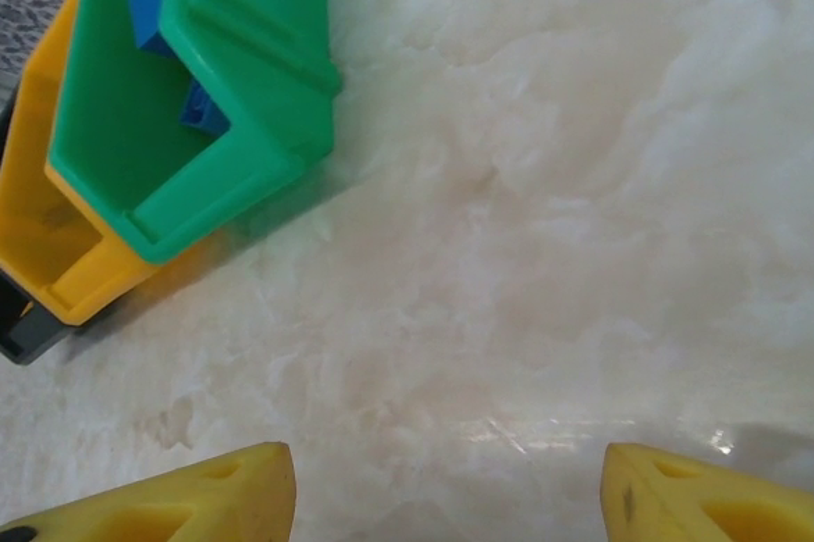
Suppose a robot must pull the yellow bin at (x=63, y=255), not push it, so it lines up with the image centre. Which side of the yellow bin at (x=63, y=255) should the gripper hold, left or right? Right
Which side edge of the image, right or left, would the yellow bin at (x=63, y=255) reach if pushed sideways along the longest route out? Right
